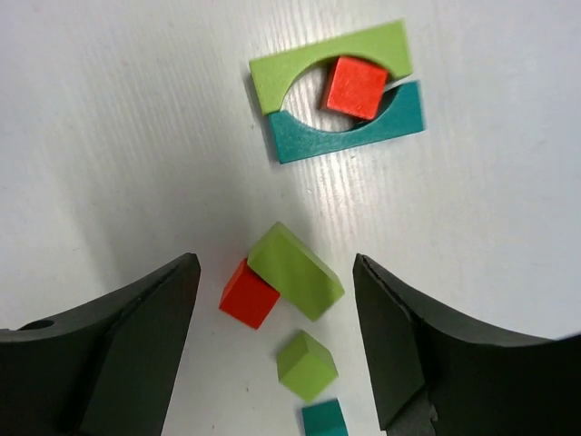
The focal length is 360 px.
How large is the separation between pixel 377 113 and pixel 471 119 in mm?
64

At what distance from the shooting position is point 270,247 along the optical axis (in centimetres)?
18.3

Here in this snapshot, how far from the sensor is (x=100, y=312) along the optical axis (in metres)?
0.08

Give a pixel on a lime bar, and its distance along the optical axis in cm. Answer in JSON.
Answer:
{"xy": [295, 271], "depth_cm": 18.6}

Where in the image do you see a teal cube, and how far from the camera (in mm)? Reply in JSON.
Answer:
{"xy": [324, 420], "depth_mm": 219}

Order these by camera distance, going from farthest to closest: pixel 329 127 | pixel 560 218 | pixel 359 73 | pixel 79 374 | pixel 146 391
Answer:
pixel 560 218, pixel 329 127, pixel 359 73, pixel 146 391, pixel 79 374

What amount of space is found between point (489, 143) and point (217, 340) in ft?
0.65

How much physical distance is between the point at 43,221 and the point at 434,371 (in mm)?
211

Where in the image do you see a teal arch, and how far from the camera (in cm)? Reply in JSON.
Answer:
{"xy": [350, 132], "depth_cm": 17.4}

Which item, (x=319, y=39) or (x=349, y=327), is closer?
(x=319, y=39)

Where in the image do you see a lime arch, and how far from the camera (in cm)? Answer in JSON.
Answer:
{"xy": [300, 65], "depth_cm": 16.6}

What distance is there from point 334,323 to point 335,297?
0.124 feet

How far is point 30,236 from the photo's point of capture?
197 mm

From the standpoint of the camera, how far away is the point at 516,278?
223mm

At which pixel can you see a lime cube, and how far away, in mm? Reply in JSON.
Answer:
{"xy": [306, 366], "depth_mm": 199}

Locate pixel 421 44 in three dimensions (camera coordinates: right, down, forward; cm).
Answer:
(7.1, -9.6, 19.0)

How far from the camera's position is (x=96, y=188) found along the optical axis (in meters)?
0.19

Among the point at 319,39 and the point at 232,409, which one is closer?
the point at 319,39

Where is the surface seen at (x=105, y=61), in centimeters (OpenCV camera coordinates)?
(-9.5, -8.3, 18.1)

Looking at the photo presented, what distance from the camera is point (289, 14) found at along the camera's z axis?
18.3cm

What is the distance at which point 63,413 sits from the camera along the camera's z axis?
2.55 inches

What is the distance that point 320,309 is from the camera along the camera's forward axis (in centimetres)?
19.2

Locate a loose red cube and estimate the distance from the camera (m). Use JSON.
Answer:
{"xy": [246, 296], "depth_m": 0.187}
